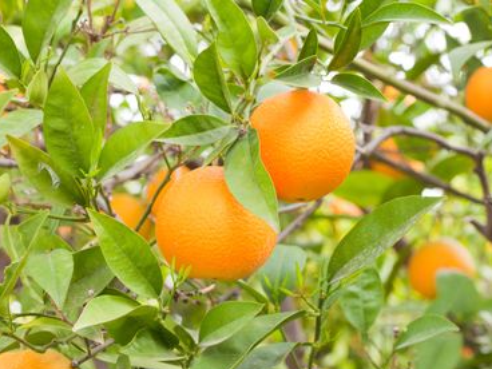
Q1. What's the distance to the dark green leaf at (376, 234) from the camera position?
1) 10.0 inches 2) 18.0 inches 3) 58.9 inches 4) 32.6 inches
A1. 4)

